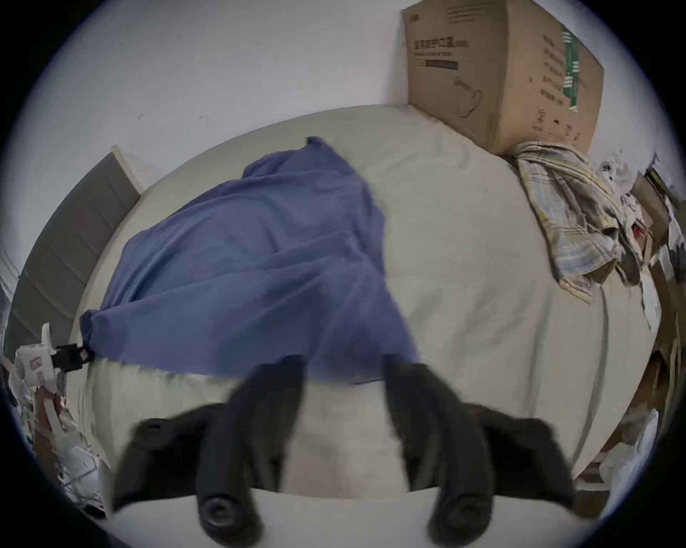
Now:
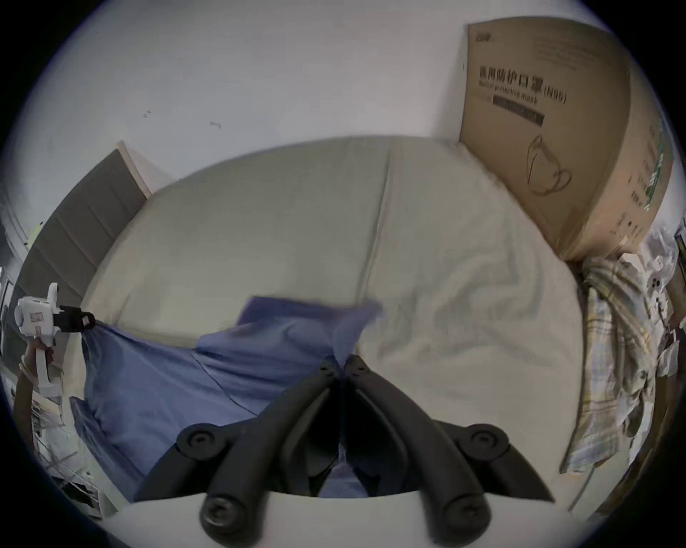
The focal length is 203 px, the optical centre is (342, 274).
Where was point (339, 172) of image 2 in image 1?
[309, 130]
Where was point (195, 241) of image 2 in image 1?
[201, 186]
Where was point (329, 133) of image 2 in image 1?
[300, 112]
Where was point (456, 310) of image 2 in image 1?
[393, 169]
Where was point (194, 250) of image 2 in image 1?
[202, 190]
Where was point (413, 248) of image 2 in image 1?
[361, 151]
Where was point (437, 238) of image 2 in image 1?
[379, 145]
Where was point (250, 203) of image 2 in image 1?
[243, 157]
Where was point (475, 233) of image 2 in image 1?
[409, 141]
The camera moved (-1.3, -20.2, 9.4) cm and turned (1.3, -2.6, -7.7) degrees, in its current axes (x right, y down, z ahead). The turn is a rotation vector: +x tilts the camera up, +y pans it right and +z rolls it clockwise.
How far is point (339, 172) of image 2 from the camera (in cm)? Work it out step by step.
Match in image 1: (309, 130)
Lens distortion: too large to triangulate
Estimated depth ≈ 43.6 cm
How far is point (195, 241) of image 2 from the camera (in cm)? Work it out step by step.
Match in image 1: (201, 186)
Lens distortion: too large to triangulate
Estimated depth ≈ 35.3 cm
